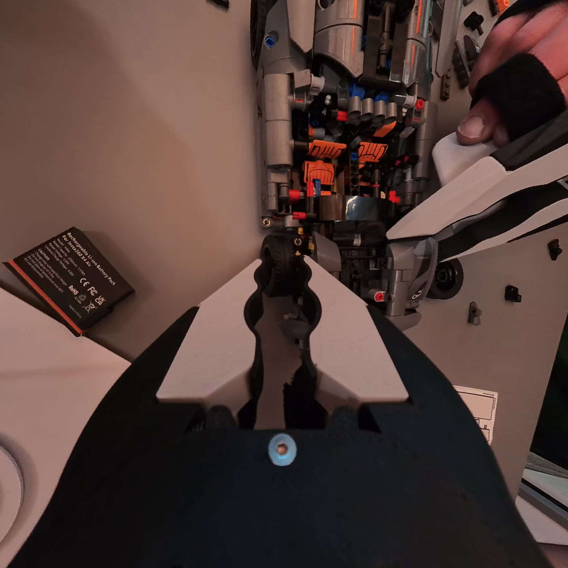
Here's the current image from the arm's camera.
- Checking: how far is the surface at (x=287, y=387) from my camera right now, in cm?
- It's about 19.1 cm away.
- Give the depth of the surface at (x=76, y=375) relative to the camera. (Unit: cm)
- 15.1 cm.
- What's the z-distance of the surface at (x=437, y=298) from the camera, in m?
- Around 0.217 m.
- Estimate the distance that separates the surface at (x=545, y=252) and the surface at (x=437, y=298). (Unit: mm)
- It's about 175 mm.
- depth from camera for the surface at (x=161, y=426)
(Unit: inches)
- The depth is 2.2 in.
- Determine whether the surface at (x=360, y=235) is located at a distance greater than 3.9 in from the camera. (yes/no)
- yes
